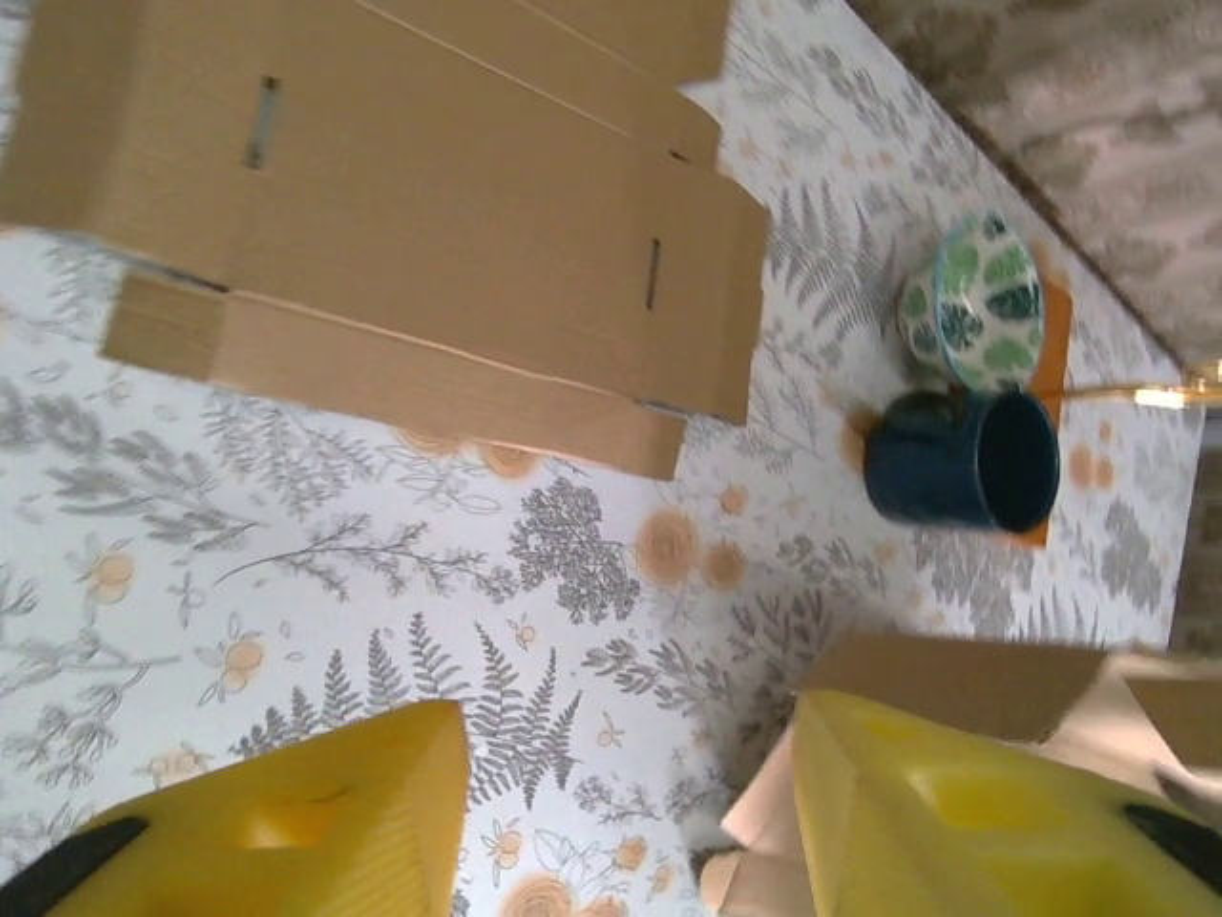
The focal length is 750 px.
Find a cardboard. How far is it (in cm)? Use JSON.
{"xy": [673, 39], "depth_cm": 41.6}
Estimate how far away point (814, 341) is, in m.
0.475
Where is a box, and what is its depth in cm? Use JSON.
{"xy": [499, 214], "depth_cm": 35.2}
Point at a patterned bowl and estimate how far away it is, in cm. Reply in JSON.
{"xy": [969, 314], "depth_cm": 53.6}
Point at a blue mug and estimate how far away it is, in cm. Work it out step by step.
Position in the image: (969, 459)
Endpoints: (865, 462), (1058, 462)
Size in the image = 1058 - 865 = 193 px
Physical size ≈ 11.7 cm
Depth = focal length · physical size / size in the image = 750 · 11.7 / 193 = 45.5 cm
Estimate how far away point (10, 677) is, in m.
0.260
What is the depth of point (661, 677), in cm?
40.5
